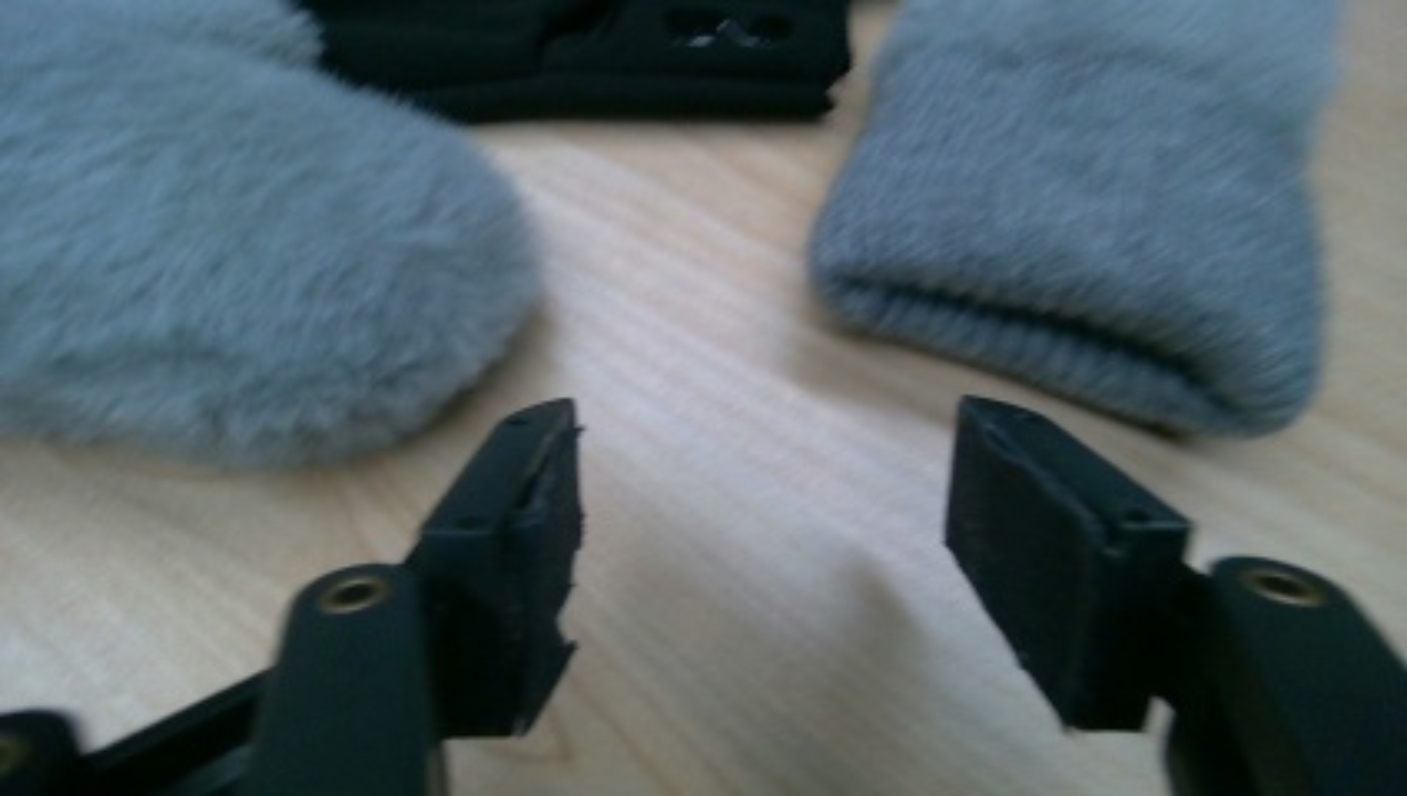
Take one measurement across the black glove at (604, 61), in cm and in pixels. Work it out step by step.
Actual size ≈ 11.9 cm
Opposite edges: (326, 61), (847, 61)
Apparent size = 847 − 326 = 521 px
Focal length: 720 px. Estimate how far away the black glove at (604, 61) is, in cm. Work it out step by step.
Depth = focal length × actual size / apparent size = 720 × 11.9 / 521 = 16.4 cm
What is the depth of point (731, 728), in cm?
10.8
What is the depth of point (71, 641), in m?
0.110
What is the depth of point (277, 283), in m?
0.105
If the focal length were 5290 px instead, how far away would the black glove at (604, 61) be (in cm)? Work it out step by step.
Depth = focal length × actual size / apparent size = 5290 × 11.9 / 521 = 120.8 cm
